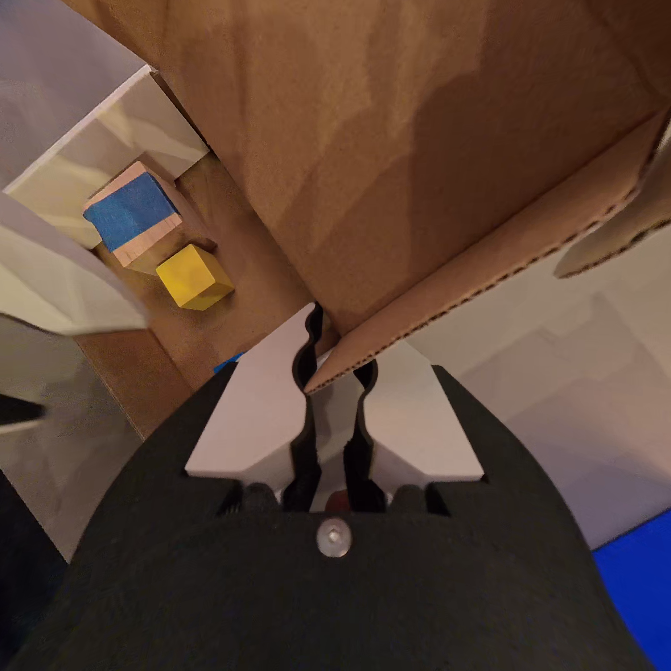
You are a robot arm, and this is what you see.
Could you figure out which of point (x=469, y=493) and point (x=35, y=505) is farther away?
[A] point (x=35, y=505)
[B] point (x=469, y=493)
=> A
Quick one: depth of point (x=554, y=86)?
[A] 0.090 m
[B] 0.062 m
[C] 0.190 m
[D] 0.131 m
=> B
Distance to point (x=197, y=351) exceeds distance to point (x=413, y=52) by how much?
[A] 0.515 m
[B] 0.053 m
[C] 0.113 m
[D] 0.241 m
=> C
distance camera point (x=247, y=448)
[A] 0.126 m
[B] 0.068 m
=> B
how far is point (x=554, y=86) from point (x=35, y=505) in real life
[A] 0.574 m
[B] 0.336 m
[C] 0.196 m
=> B
